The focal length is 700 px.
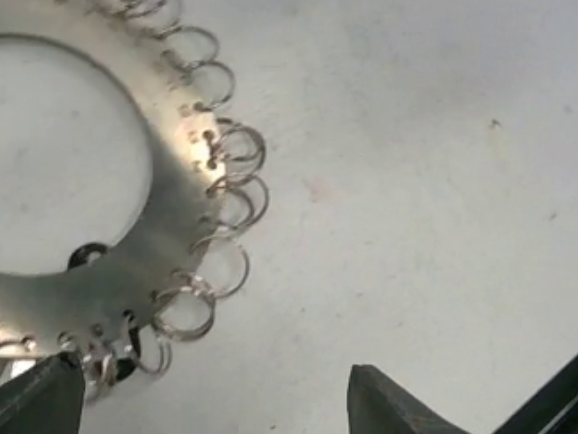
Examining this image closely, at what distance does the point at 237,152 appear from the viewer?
27.6 cm

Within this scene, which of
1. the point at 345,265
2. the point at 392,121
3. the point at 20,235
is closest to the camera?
the point at 20,235

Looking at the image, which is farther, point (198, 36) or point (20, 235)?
point (198, 36)

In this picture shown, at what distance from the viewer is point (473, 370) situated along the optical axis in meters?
0.293

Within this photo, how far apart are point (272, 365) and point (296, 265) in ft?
0.131

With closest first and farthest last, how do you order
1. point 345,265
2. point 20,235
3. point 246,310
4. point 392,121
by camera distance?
point 20,235
point 246,310
point 345,265
point 392,121

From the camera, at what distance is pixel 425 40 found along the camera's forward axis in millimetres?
329

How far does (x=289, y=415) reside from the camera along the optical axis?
0.255 metres

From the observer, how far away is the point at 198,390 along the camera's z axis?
0.243m

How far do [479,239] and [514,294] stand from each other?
0.029 meters

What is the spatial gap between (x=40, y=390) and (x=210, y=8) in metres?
0.206

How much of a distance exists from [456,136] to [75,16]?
168 millimetres

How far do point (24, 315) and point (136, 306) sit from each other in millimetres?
38

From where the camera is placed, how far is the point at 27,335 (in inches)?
8.77

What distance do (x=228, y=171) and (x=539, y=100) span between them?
165 millimetres

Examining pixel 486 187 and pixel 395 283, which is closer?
pixel 395 283

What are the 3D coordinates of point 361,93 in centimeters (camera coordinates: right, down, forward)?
(3.0, -5.2, 30.7)

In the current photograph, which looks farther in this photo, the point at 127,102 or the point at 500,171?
the point at 500,171

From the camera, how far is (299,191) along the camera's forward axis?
0.925ft

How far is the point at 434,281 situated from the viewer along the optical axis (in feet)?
0.973

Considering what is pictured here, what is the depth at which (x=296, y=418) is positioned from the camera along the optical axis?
0.838ft

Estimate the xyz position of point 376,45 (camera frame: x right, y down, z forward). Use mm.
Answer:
(37, -74, 317)

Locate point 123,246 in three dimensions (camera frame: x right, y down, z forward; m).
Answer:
(-0.058, 0.010, 0.243)
